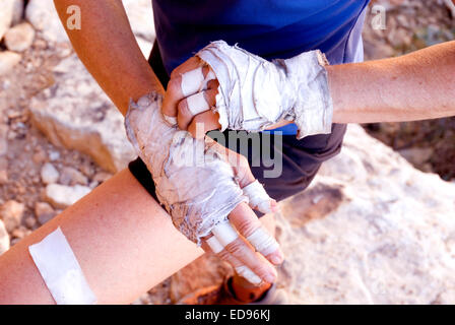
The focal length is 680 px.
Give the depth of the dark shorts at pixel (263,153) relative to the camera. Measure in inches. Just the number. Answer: 29.3
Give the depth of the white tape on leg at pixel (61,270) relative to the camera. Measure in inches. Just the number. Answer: 28.0
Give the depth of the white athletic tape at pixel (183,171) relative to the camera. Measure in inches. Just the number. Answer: 26.4
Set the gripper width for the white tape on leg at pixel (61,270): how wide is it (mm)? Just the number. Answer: 39
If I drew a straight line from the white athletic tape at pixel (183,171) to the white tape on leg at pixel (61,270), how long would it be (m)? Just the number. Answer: 0.173
